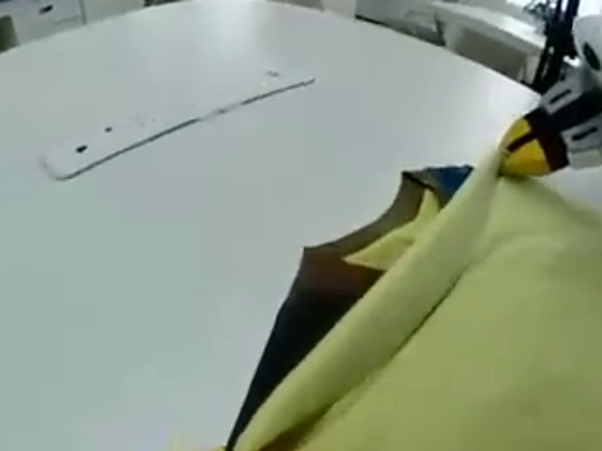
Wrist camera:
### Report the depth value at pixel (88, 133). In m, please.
The depth is 0.299 metres.

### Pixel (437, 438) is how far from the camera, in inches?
Somewhere near 5.0 inches.

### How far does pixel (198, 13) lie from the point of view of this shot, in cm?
Looks like 72.2 centimetres.

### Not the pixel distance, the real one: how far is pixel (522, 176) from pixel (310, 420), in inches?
Roughly 11.8 inches.

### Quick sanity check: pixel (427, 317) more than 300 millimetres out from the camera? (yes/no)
No.

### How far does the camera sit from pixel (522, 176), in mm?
The camera is 317 millimetres from pixel (522, 176).

